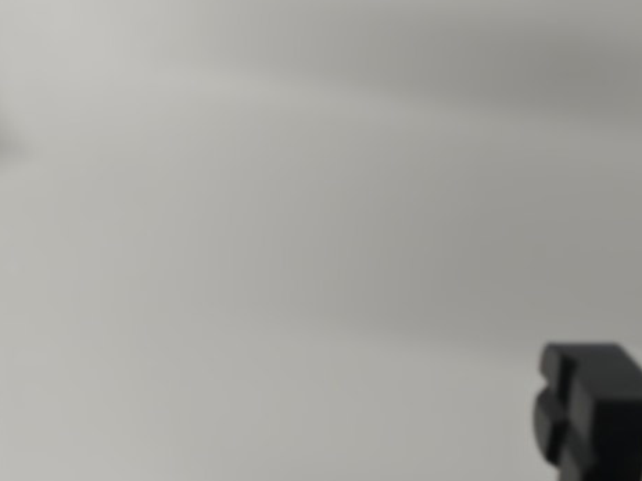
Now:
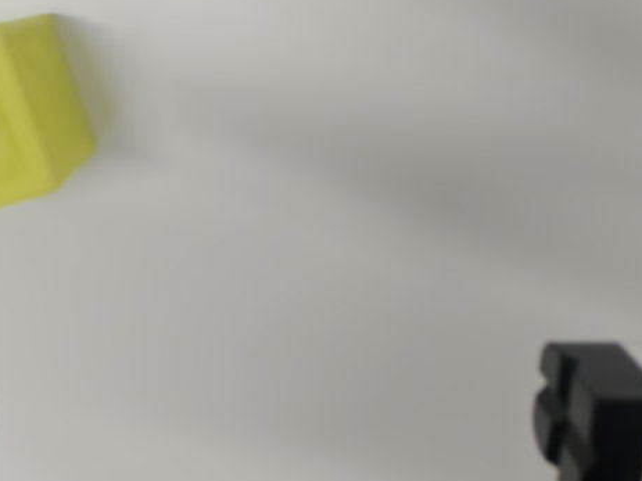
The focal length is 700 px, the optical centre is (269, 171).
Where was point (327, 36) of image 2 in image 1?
[125, 34]
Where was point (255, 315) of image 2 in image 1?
[131, 254]
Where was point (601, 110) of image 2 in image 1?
[340, 45]
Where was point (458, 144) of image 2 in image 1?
[243, 93]
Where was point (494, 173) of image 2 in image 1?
[276, 110]
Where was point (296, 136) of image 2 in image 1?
[123, 112]
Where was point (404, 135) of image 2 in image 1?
[201, 95]
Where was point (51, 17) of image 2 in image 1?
out of view
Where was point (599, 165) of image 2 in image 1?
[352, 87]
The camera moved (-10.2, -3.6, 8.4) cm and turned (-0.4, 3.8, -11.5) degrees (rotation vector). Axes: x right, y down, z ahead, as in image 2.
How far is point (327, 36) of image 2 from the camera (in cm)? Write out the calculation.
Same point in image 1: (125, 34)
Lens distortion: small
With the camera's turn undone = (125, 34) rotated by (0.4, -3.8, 11.5) degrees = (107, -4)
Disparity in x = 107 - 327 = -220 px
Pixels from centre = 107 - 269 = -162 px
Depth = (focal length * move right - pixels from centre * move ahead) / disparity = (700 * (-10.2) - (-162) * 8.4) / (-220) = (-7140 - (-1360.8)) / (-220) = -5779.2 / (-220) = 26.3 cm
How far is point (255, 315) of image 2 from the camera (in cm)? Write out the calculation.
Same point in image 1: (131, 254)
Lens distortion: small
With the camera's turn undone = (131, 254) rotated by (0.4, -3.8, 11.5) degrees = (69, 216)
Disparity in x = 69 - 255 = -186 px
Pixels from centre = 69 - 269 = -200 px
Depth = (focal length * move right - pixels from centre * move ahead) / disparity = (700 * (-10.2) - (-200) * 8.4) / (-186) = (-7140 - (-1680)) / (-186) = -5460 / (-186) = 29.4 cm
